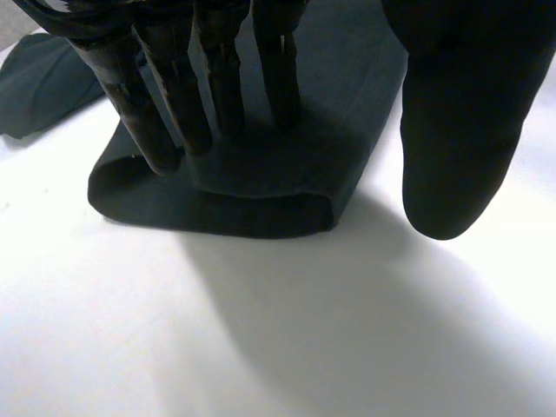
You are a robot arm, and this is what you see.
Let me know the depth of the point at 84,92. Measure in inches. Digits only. 12.4
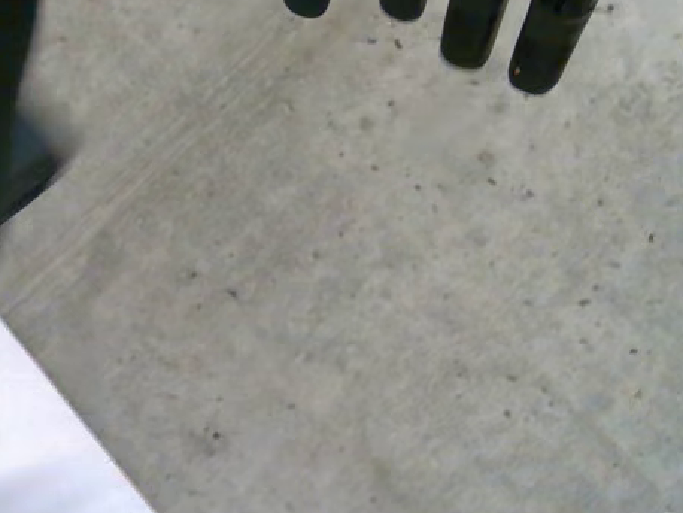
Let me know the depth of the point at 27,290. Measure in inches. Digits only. 20.0
